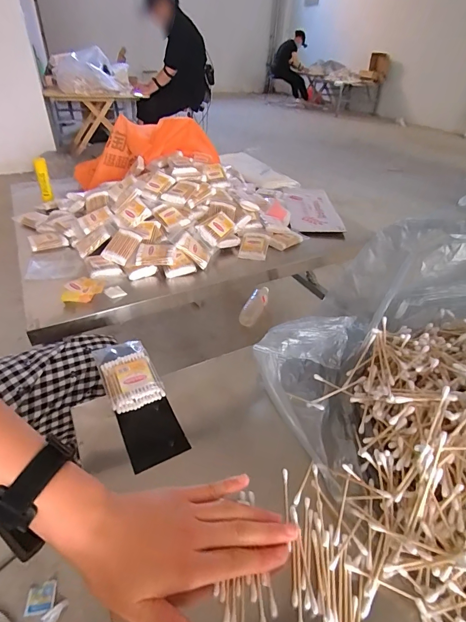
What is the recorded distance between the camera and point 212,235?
0.727 metres

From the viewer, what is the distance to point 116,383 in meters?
0.423

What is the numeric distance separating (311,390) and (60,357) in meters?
0.333

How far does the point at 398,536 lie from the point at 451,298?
289 mm

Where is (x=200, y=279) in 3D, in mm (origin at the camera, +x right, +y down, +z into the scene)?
(-65, -65, 702)

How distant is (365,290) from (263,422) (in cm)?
23.5

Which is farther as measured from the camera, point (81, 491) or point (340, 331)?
point (340, 331)

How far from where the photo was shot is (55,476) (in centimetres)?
26.7

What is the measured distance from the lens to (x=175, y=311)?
1.343 m

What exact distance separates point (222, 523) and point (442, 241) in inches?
15.78

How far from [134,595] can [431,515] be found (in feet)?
0.765

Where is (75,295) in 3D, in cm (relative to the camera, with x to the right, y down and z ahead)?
(-26.4, -2.8, 58.1)

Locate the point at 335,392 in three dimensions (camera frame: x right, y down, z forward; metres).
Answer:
(0.115, 0.091, 0.399)

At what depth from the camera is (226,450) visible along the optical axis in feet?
1.312

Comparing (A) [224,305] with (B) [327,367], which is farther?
(A) [224,305]

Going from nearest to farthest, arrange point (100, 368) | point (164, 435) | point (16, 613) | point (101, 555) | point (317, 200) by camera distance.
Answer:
point (101, 555) < point (164, 435) < point (100, 368) < point (16, 613) < point (317, 200)

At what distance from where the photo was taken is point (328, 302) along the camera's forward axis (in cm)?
54.5

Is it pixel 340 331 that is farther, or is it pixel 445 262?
pixel 445 262

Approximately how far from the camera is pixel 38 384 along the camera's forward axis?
0.437 meters

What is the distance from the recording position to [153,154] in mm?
925

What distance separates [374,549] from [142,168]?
0.904 m

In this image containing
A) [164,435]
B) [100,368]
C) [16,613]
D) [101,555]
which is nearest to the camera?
[101,555]

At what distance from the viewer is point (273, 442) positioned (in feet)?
1.294
